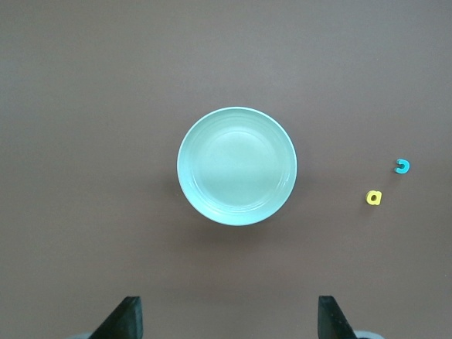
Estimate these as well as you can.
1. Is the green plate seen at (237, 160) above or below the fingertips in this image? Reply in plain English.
The green plate seen at (237, 160) appears above the fingertips in the image.
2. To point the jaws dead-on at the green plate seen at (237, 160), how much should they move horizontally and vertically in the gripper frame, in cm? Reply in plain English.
The alignment correction needed for the green plate seen at (237, 160) in the gripper's frame is 1.1 cm left and 8.0 cm up.
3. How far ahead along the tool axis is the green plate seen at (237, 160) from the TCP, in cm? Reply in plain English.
Measured along the approach axis, the fingertips are short of the green plate seen at (237, 160) by 35.3 cm.
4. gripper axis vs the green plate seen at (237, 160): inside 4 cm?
nope
